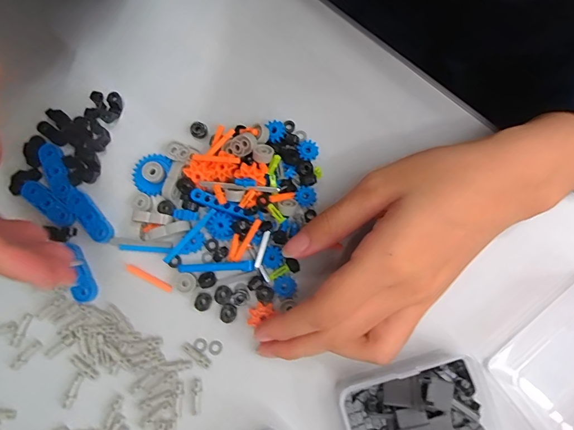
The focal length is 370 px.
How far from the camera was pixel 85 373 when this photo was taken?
21.1 cm

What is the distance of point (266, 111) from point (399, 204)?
0.11 m

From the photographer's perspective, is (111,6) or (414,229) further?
(111,6)

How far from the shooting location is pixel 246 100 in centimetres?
25.2

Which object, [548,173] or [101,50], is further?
[101,50]

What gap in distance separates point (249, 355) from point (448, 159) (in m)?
0.15

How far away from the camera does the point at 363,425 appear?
198 mm

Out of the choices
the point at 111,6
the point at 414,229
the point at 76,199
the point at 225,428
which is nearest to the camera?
the point at 414,229

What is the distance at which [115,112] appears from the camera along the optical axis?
0.24m

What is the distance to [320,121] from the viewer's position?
9.67 inches

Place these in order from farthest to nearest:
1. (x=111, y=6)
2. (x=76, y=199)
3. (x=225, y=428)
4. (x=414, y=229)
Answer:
(x=111, y=6) → (x=76, y=199) → (x=225, y=428) → (x=414, y=229)

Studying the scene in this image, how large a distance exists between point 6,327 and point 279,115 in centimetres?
20.6

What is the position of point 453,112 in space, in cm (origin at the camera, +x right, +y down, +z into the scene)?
(10.9, -6.7, 24.6)

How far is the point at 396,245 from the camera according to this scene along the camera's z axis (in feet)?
0.56

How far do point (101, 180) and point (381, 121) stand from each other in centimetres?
18.4

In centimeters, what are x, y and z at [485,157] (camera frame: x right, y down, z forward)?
(10.0, -2.9, 18.9)

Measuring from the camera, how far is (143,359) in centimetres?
21.3

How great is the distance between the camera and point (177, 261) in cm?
22.5

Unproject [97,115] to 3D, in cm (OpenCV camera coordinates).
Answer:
(-12.2, -6.4, 24.0)

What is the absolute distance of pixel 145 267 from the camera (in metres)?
0.23

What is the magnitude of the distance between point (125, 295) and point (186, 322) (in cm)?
4.0

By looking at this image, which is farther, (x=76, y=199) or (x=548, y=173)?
(x=76, y=199)

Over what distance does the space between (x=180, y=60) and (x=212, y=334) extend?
0.600 feet
